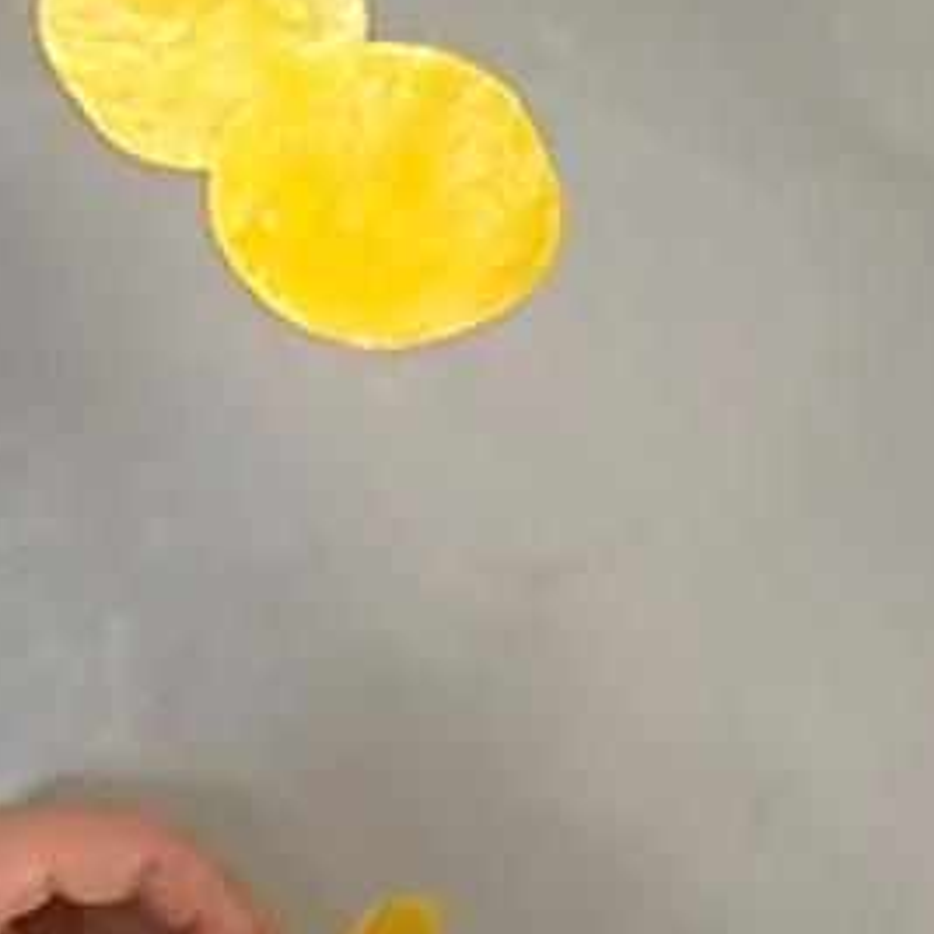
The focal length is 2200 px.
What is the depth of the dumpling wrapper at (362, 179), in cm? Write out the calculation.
Edge pixels: (206, 197), (562, 199)
True size: about 9.1 cm
Apparent size = sqrt((562 - 206)^2 + (199 - 197)^2) = 356 px
Distance from the camera = focal length * true size / apparent size = 2200 * 9.1 / 356 = 56.2 cm
